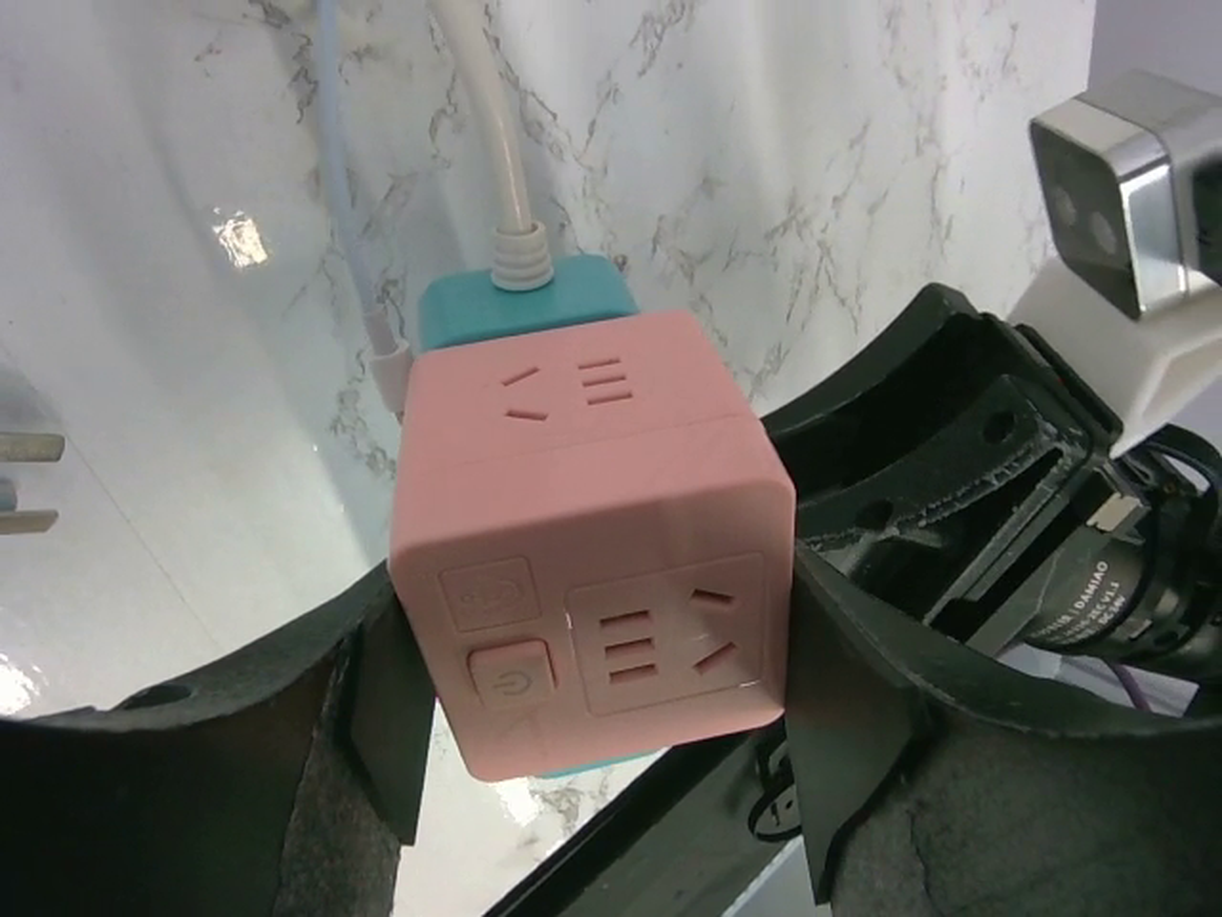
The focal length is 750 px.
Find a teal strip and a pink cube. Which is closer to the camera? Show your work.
Teal strip: pixel (526, 306), depth ≈ 16.2 cm
Pink cube: pixel (592, 554), depth ≈ 10.6 cm
Comparison: 10.6 < 16.2
Closer: pink cube
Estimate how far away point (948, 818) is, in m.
0.069
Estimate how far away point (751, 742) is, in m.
0.400
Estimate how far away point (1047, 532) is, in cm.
16.4
